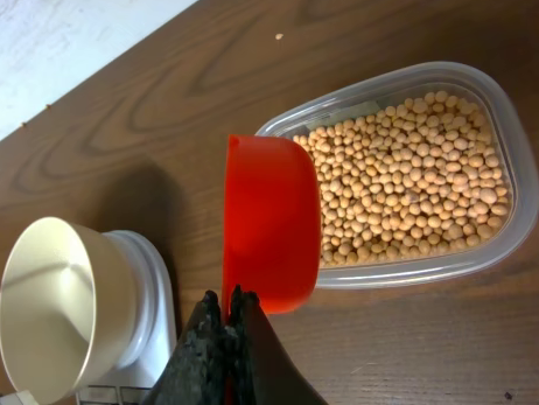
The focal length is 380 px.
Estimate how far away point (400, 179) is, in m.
0.23
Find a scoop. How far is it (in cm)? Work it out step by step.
Pixel: (272, 196)
Edges: (224, 223), (319, 226)
Size in the image = sqrt((319 - 224)^2 + (226 - 223)^2) = 95 px
Real size ≈ 2.9 cm
Depth = focal length * real size / size in the image = 380 * 2.9 / 95 = 11.6 cm
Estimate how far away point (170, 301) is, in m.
0.37
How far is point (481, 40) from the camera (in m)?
0.26
